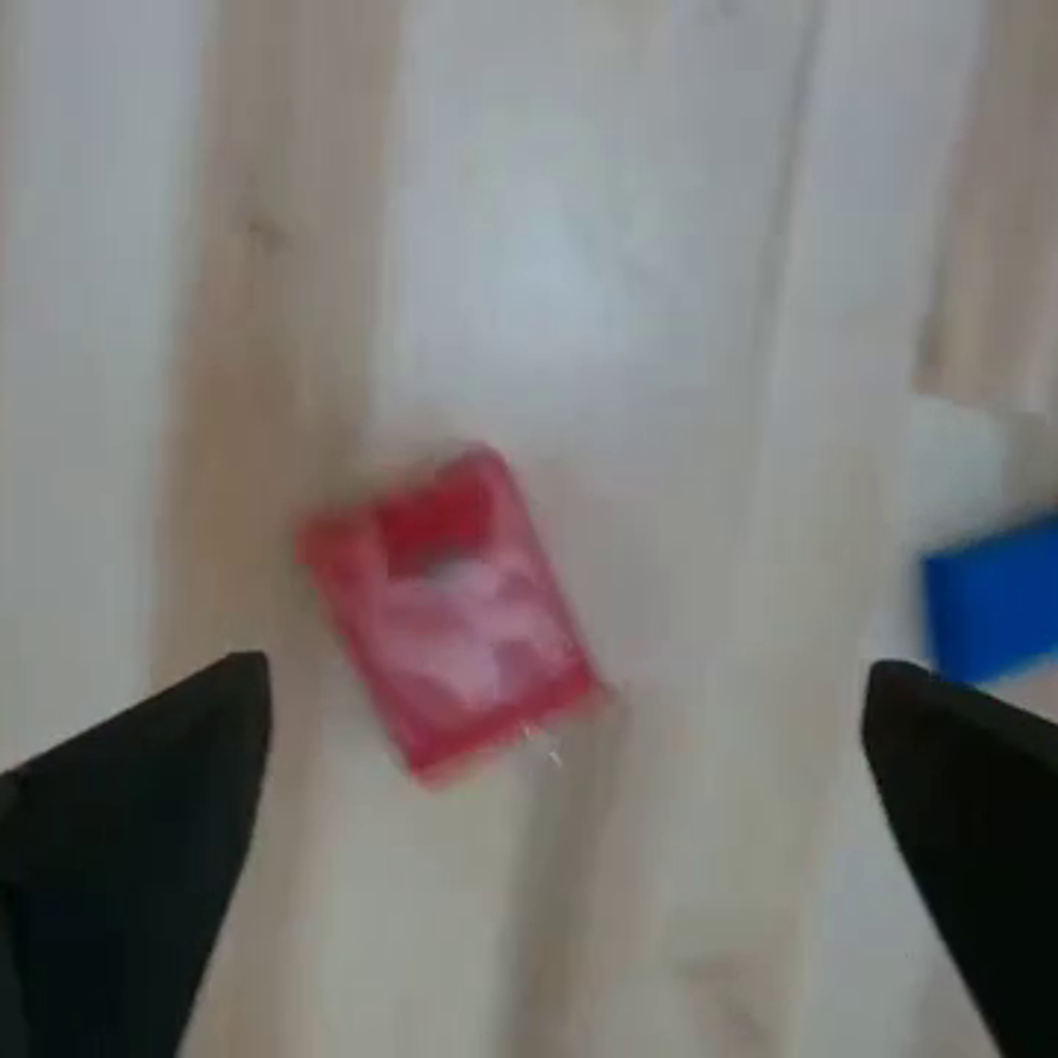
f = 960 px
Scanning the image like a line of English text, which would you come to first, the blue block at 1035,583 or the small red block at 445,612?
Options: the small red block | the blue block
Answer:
the small red block
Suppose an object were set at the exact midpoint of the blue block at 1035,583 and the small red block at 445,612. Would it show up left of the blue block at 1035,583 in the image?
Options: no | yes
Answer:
yes
